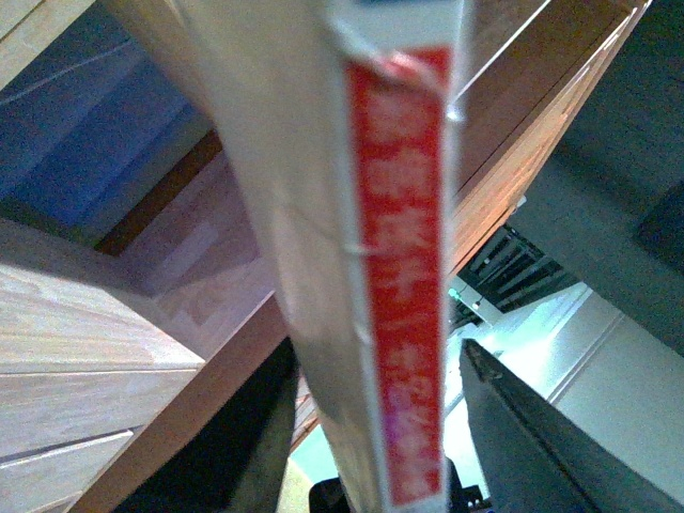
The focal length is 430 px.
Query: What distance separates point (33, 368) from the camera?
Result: 42cm.
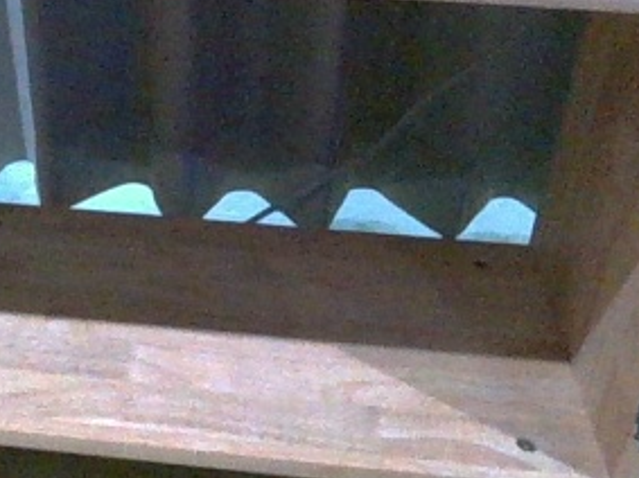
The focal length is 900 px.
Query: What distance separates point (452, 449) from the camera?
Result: 66cm.
